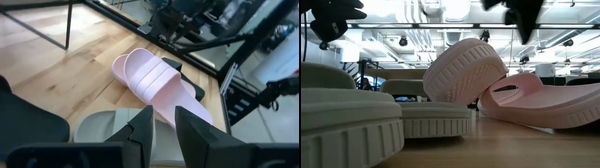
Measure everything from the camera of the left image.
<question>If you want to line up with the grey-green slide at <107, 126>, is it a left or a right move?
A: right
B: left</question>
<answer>B</answer>
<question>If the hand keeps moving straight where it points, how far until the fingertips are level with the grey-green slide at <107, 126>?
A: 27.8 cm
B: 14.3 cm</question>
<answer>B</answer>
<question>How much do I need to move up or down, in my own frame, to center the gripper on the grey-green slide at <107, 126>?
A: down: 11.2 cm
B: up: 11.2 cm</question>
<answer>A</answer>
